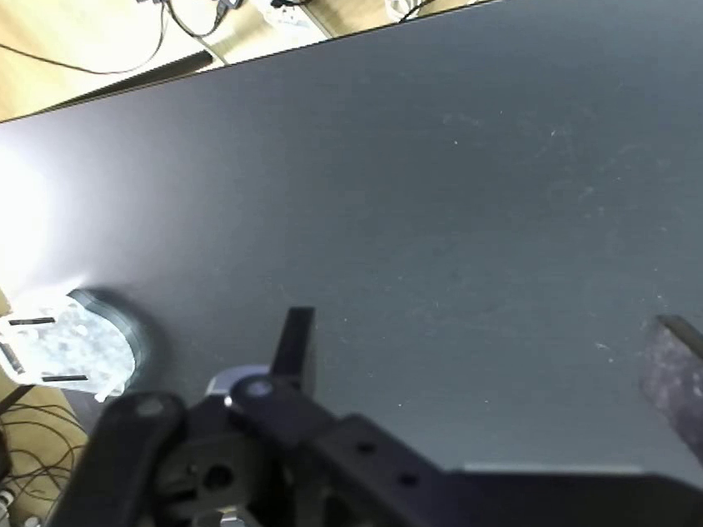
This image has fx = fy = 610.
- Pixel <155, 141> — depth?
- 29.9 in
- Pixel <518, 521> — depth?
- 2.9 in
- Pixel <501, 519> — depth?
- 2.9 in
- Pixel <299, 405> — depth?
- 4.4 in
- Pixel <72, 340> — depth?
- 37.6 in
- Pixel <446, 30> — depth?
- 23.6 in
